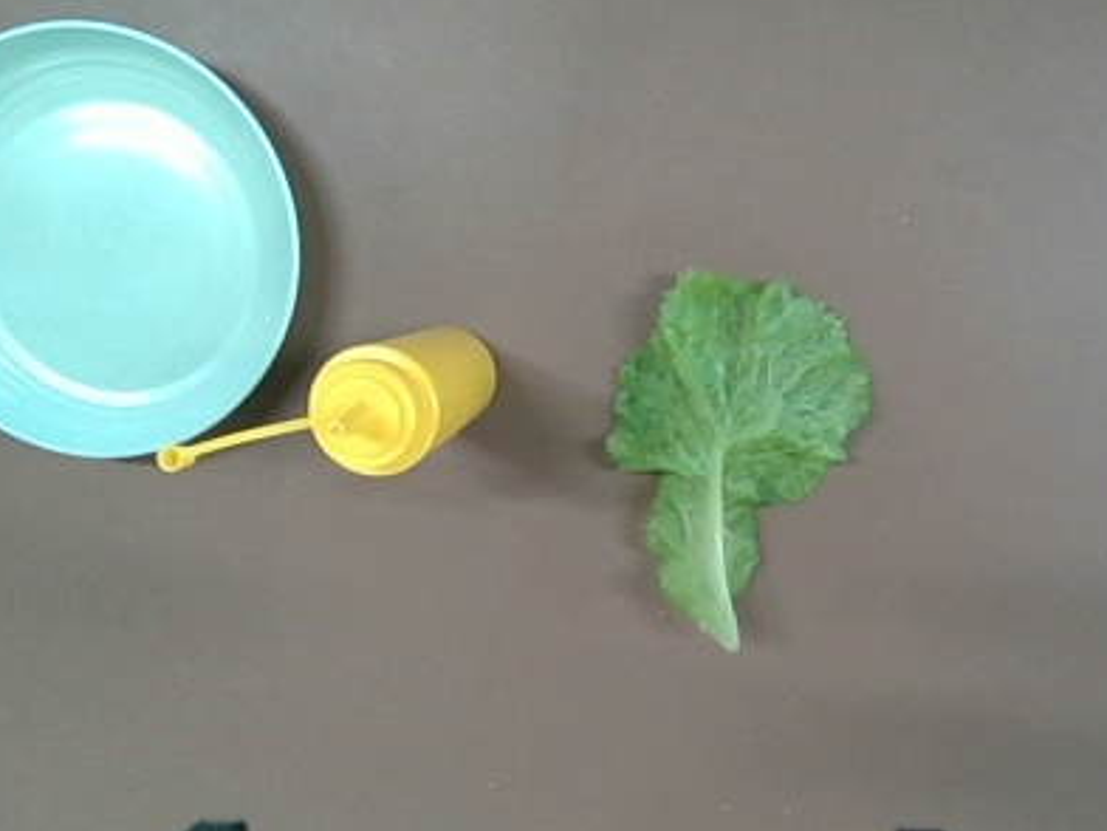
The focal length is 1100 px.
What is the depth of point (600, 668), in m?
0.55
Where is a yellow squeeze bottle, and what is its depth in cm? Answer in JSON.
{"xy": [385, 402], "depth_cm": 37.9}
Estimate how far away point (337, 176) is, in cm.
51.7
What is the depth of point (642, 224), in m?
0.52
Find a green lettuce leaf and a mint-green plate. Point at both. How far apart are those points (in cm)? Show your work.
Green lettuce leaf: at (744, 397), depth ≈ 50.8 cm
Mint-green plate: at (91, 247), depth ≈ 52.1 cm
Gap across the image ≈ 32.0 cm
Depth gap = 52.1 − 50.8 = 1.3 cm
Distance = √(gap across the image² + depth gap²) = √(32.0² + 1.3²) = 32.0 cm
